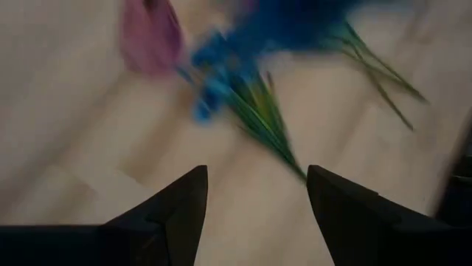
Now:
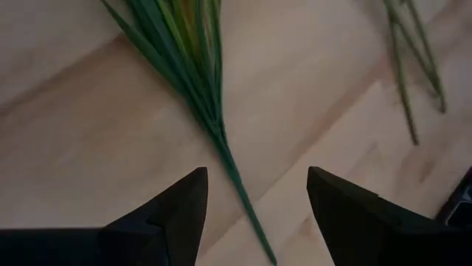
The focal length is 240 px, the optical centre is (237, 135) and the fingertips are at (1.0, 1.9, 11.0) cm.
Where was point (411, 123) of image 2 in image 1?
[403, 117]
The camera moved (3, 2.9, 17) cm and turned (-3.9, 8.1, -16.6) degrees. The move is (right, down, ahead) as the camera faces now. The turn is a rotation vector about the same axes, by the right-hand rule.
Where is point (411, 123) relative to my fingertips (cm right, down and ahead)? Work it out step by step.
Same point in image 1: (403, 117)
Lens distortion: small
Without the rotation = (403, 117) rotated by (3.9, -8.1, 16.6) degrees = (358, 143)
Disparity in x = 358 − 411 = -53 px
Pixels from centre = 358 − 237 = 121 px
Depth = (focal length × move right − pixels from centre × move ahead) ÷ disparity = (240 × 3 − 121 × 17) ÷ (-53) = (720 − 2057) ÷ (-53) = -1337 ÷ (-53) = 25.2 cm
Right of the camera ≈ 18.5 cm
Down from the camera ≈ -1.3 cm
From the fingertips = (right, down, depth) − fingertips = (18.5, -1.3, 25.2) − (1.0, 1.9, 11.0) = (17.5, -3.2, 14.2) cm
Between the fingers? no
